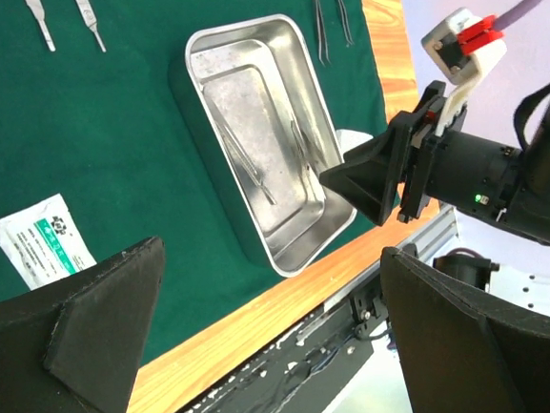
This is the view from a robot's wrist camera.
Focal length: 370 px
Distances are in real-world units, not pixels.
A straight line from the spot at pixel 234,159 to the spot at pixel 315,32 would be 226 millimetres long.
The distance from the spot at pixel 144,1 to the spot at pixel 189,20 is 44 millimetres.
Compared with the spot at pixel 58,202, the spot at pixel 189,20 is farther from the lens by 86 millimetres.
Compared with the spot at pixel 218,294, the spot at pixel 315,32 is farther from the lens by 126 millimetres.
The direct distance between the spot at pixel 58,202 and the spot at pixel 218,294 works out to 161 millimetres.
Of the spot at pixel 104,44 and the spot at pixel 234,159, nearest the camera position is the spot at pixel 104,44.
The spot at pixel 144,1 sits 317 millimetres from the camera.
